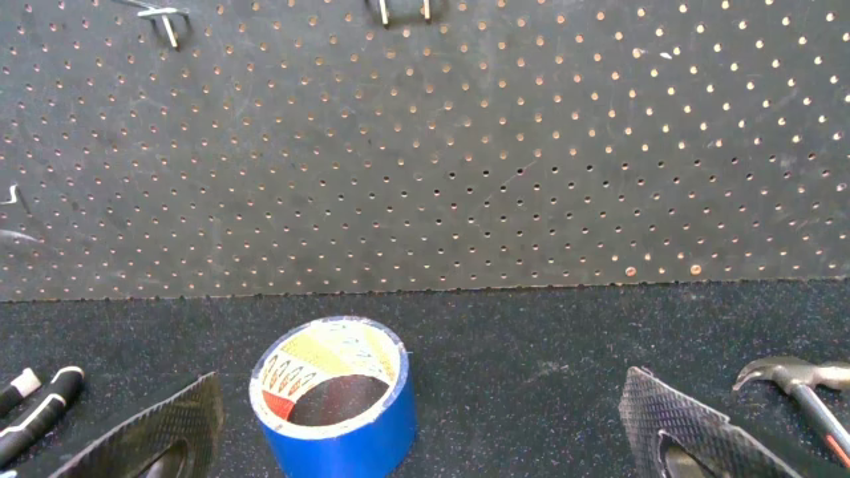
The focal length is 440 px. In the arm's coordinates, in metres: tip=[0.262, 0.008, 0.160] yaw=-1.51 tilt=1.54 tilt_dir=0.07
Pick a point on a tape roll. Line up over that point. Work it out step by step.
Tape roll: pixel (332, 387)
Going straight down, the gripper lands: below the picture
Error right in the picture: about -0.077 m
Error up in the picture: about 0.135 m
Picture right, in the arm's axes = (cos(yaw), sin(yaw)) = (cos(-1.51), sin(-1.51)) = (0.061, -0.998)
Picture up, in the arm's axes = (-sin(yaw), cos(yaw)) = (0.998, 0.061)
Move = error right * picture right + error up * picture up = -0.077 * (0.061, -0.998) + 0.135 * (0.998, 0.061) = (0.130, 0.085) m
Target = tip + move = (0.262, 0.008) + (0.130, 0.085) = (0.392, 0.093) m
Distance to move = sqrt(0.130^2 + 0.085^2) = 0.155 m
Already lined up (within 0.02 m)? 0.155 >= 0.02, so no
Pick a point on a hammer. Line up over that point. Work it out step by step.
Hammer: pixel (794, 373)
Going straight down, the gripper lands: below the picture
Error right in the picture: about 0.206 m
Error up in the picture: about 0.116 m
Picture right, in the arm's axes = (cos(yaw), sin(yaw)) = (cos(-1.51), sin(-1.51)) = (0.061, -0.998)
Picture up, in the arm's axes = (-sin(yaw), cos(yaw)) = (0.998, 0.061)
Move = error right * picture right + error up * picture up = 0.206 * (0.061, -0.998) + 0.116 * (0.998, 0.061) = (0.128, -0.199) m
Target = tip + move = (0.262, 0.008) + (0.128, -0.199) = (0.390, -0.191) m
Distance to move = sqrt(0.128^2 + (-0.199)^2) = 0.237 m
Already lined up (within 0.02 m)? 0.237 >= 0.02, so no
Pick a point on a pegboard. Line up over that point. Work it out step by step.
Pegboard: pixel (514, 144)
Going straight down, the gripper lands: below the picture
Error right in the picture: about 0.060 m
Error up in the picture: about 0.242 m
Picture right, in the arm's axes = (cos(yaw), sin(yaw)) = (cos(-1.51), sin(-1.51)) = (0.061, -0.998)
Picture up, in the arm's axes = (-sin(yaw), cos(yaw)) = (0.998, 0.061)
Move = error right * picture right + error up * picture up = 0.060 * (0.061, -0.998) + 0.242 * (0.998, 0.061) = (0.245, -0.045) m
Target = tip + move = (0.262, 0.008) + (0.245, -0.045) = (0.507, -0.037) m
Distance to move = sqrt(0.245^2 + (-0.045)^2) = 0.249 m
Already lined up (within 0.02 m)? 0.249 >= 0.02, so no
